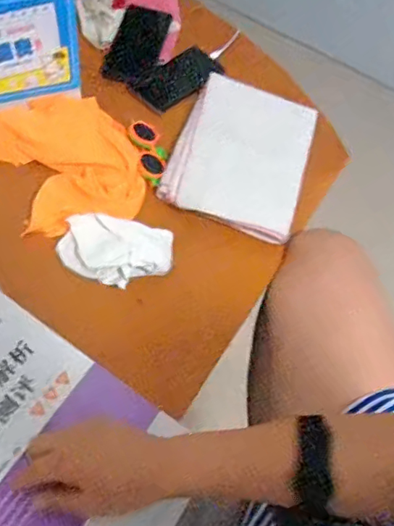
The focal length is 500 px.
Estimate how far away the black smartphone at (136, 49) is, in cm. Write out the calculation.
Opposite edges: (148, 8), (124, 83)
True size parallel to the image plane ~ 12.6 cm
Size in the image = sqrt((148 - 124)**2 + (83 - 8)**2) = 79 px
Depth = focal length * true size / size in the image = 500 * 12.6 / 79 = 79.7 cm
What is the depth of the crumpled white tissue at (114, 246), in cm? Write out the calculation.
Opposite edges: (57, 242), (171, 267)
True size parallel to the image plane ~ 14.2 cm
Size in the image = sqrt((171 - 57)**2 + (267 - 242)**2) = 117 px
Depth = focal length * true size / size in the image = 500 * 14.2 / 117 = 60.7 cm
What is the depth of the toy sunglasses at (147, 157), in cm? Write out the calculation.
Opposite edges: (133, 122), (156, 186)
True size parallel to the image plane ~ 9.4 cm
Size in the image = sqrt((156 - 133)**2 + (186 - 122)**2) = 68 px
Depth = focal length * true size / size in the image = 500 * 9.4 / 68 = 69.1 cm
